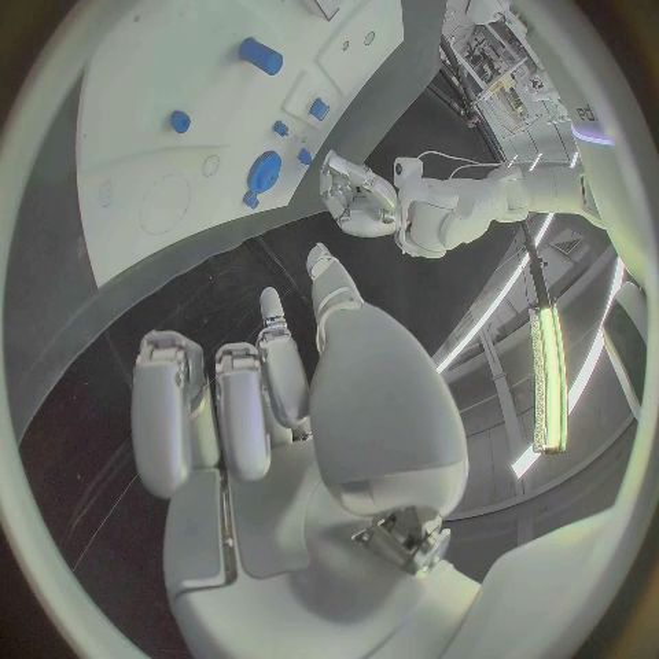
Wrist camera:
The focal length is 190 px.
<question>what is distance of point [464, 386] to the camera
Reply in plain English.</question>
<answer>It's about 219.0cm away.</answer>
<question>Does point [202, 153] sit beyond the 6cm mark from the camera? Reply YES or NO.</question>
<answer>YES.</answer>
<question>i need the depth for point [288, 150]
Reply in plain English.</question>
<answer>I'd say 25.1cm.</answer>
<question>Check which of point [327, 231] and point [261, 217] is farther from the camera. Reply in plain English.</question>
<answer>Point [327, 231] lies farther out.</answer>
<question>Please report how much more distance separates the camera from point [466, 422] than from point [240, 302]. Reply in plain English.</question>
<answer>I'd say 129.3cm.</answer>
<question>distance point [261, 217] and point [288, 150]
Reply in plain English.</question>
<answer>13.7cm or so.</answer>
